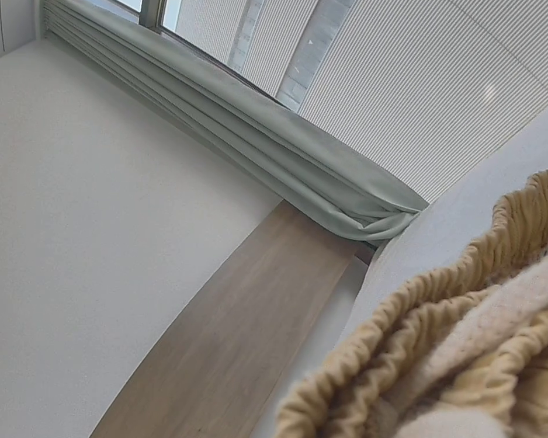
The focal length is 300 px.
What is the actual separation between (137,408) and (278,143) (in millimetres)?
1025

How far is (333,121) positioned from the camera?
1.209 metres

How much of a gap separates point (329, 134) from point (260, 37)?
1.633 ft

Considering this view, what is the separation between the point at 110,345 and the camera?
89.5 centimetres

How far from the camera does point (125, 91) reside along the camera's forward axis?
1.617m

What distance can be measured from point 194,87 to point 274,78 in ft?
1.096

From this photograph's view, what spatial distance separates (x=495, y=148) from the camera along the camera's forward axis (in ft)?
2.833

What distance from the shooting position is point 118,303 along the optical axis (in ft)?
3.240

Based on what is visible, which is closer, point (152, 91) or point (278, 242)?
point (278, 242)

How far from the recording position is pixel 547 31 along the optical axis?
60.0cm

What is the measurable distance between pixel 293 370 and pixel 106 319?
640 mm

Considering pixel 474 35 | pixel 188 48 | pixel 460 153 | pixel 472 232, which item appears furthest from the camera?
pixel 188 48

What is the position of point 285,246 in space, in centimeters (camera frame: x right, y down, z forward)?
(4.3, 10.8, 121.2)

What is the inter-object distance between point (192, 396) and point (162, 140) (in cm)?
112.3

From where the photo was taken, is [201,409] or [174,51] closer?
[201,409]

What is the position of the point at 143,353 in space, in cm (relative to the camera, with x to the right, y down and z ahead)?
(-43.1, 39.7, 90.2)

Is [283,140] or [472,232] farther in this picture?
[283,140]

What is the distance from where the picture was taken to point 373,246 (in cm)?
129.8

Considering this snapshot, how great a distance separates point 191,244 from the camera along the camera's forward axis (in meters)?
1.180

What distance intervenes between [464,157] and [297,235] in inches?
28.48

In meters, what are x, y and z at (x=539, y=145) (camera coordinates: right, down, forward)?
(0.581, -0.201, 0.517)

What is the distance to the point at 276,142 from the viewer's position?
4.029ft

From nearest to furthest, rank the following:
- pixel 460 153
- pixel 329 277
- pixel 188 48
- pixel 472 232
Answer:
pixel 472 232, pixel 460 153, pixel 329 277, pixel 188 48
